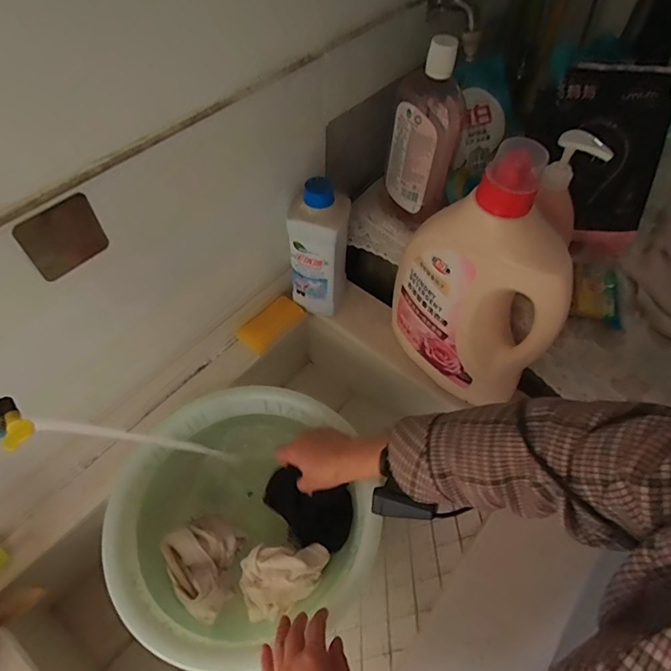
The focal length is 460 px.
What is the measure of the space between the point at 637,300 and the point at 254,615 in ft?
2.038

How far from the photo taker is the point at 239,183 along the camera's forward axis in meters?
0.624

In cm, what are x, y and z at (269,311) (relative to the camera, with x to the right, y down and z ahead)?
(-10.3, -3.7, 71.1)

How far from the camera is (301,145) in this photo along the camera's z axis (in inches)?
23.75

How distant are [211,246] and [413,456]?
416 mm

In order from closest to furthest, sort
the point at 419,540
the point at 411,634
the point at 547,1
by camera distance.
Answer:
the point at 411,634 < the point at 419,540 < the point at 547,1

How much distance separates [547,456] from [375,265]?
0.449 meters

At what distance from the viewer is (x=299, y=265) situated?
0.651 meters

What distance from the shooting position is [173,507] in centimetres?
65.0

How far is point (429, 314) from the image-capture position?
59.6 cm

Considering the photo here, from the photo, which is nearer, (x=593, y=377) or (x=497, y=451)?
(x=497, y=451)

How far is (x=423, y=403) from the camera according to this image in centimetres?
69.7

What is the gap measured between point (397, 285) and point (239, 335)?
0.829 ft

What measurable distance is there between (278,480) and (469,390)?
0.938ft

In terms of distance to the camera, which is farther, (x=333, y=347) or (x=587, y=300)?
(x=333, y=347)

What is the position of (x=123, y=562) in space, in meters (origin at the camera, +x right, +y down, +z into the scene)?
(-0.244, 0.262, 0.527)

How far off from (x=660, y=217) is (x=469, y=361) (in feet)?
1.160

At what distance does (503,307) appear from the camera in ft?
1.710

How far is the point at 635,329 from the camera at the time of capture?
569 mm

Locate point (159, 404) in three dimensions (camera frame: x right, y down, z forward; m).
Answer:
(-0.250, 0.098, 0.648)

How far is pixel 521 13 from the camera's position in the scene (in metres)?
0.755

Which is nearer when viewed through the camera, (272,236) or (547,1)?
(272,236)

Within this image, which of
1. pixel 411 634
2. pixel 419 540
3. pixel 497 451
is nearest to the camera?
pixel 497 451
